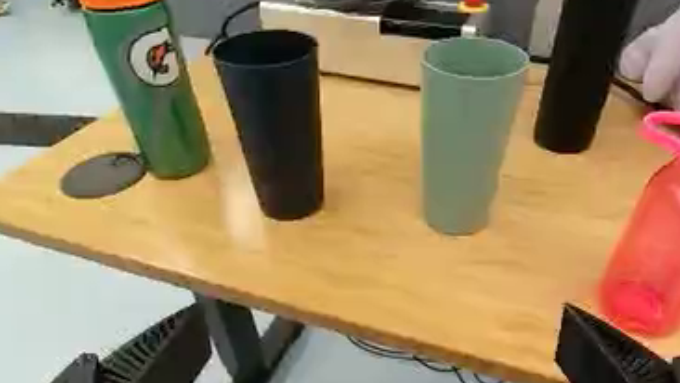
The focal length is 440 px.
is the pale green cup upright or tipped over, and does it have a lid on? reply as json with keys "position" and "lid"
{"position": "upright", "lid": false}
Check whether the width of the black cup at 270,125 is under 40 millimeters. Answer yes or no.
no
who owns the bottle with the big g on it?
can't tell from the photo
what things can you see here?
a table, two cups, a few bottles, a flat dark disc, cables, gripper fingers
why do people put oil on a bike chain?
it cuts down friction and helps keep the chain from wearing out and rusting.
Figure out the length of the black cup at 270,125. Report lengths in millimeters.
171 millimeters
